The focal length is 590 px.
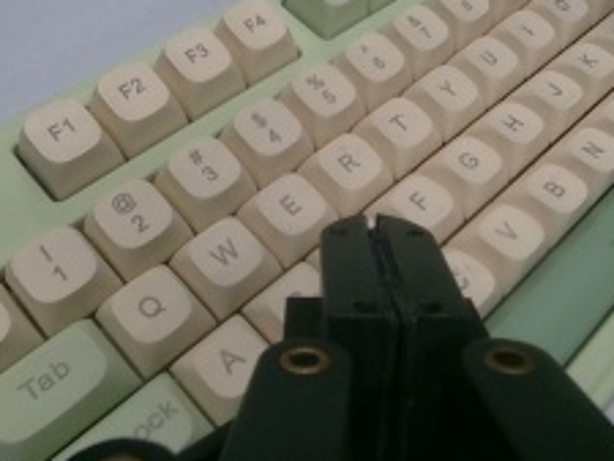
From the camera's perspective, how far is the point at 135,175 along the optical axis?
139mm

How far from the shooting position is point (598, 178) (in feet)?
0.48

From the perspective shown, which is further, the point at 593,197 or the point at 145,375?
the point at 593,197

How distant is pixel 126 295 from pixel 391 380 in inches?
2.54

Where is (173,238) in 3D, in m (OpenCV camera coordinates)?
(-0.029, 0.002, 0.128)

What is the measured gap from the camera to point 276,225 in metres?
0.13

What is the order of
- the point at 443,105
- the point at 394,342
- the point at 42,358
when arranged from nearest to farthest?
the point at 394,342
the point at 42,358
the point at 443,105

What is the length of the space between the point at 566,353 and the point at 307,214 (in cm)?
6.3

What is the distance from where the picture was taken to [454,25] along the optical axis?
0.562ft

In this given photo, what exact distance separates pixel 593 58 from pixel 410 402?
139mm

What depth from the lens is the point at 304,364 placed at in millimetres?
69

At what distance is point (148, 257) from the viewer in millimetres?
126

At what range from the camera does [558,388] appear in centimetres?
6.3

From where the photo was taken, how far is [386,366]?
7.5 centimetres

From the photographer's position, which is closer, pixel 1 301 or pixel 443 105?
pixel 1 301

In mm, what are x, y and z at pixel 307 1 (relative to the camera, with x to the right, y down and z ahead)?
(0, -65, 169)

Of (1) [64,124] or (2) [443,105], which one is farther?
(2) [443,105]

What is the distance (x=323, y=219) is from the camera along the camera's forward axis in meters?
0.14

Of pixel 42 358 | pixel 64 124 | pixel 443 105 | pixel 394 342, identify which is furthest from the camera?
pixel 443 105

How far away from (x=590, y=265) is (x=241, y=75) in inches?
3.82

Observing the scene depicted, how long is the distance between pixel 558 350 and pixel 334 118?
74 mm

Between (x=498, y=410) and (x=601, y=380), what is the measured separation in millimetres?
80

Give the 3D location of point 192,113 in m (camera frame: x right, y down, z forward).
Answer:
(-0.029, -0.029, 0.149)
